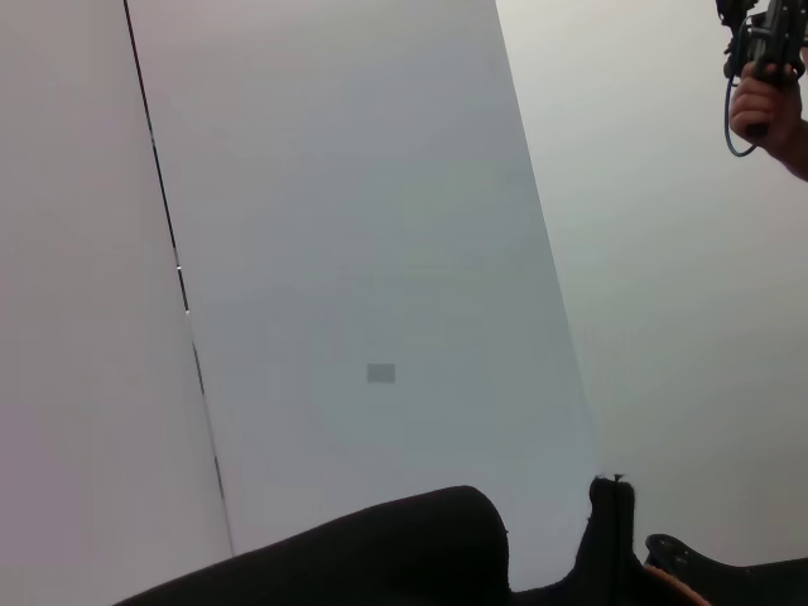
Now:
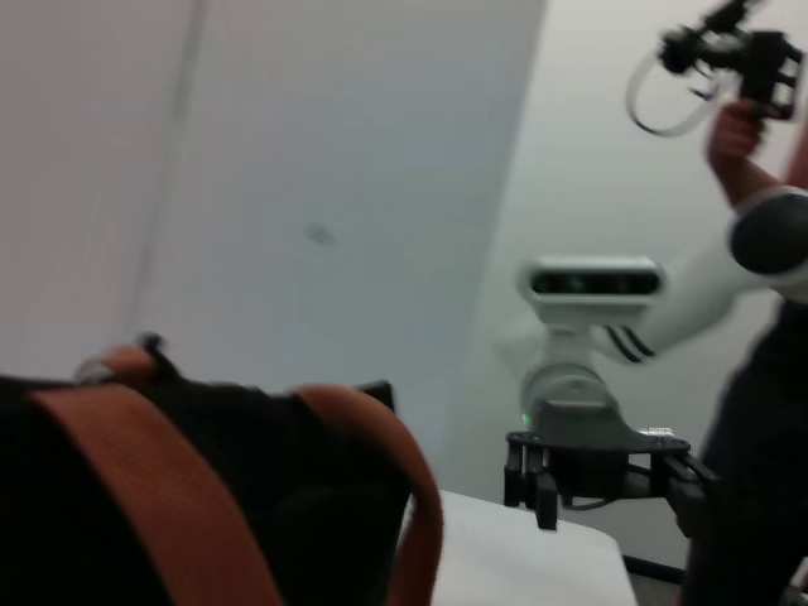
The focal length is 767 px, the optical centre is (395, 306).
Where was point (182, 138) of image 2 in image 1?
[208, 333]
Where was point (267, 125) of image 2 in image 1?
[286, 284]
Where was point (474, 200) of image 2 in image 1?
[528, 270]
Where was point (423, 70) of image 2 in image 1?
[420, 163]
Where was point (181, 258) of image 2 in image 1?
[252, 455]
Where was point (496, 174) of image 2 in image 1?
[540, 234]
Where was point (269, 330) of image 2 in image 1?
[372, 494]
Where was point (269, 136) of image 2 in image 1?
[293, 294]
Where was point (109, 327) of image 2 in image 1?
[206, 562]
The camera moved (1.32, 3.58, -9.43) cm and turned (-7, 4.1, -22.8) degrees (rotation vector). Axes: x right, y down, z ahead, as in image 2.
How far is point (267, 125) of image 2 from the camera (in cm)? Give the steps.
Match in image 1: (286, 284)
Lens distortion: small
Without the rotation = (286, 284) rotated by (7, -4.1, 22.8) degrees = (265, 138)
Shift in y = 138 − 125 = 13 px
Pixels from centre = 138 − 306 = -168 px
Depth = (focal length × move down − pixels from centre × move ahead) ÷ shift = (767 × 3.58 − (-168) × (-9.43)) ÷ 13 = (2745.86 − 1584.24) ÷ 13 = 1161.62 ÷ 13 = 89.4 cm
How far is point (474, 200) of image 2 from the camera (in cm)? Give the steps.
Match in image 1: (528, 270)
Lens distortion: small
Without the rotation = (528, 270) rotated by (7, -4.1, 22.8) degrees = (496, 222)
Shift in x = 496 − 474 = 22 px
Pixels from centre = 496 − 395 = 101 px
Depth = (focal length × move right − pixels from centre × move ahead) ÷ shift = (767 × 1.32 − 101 × (-9.43)) ÷ 22 = (1012.44 − (-952.43)) ÷ 22 = 1964.87 ÷ 22 = 89.3 cm
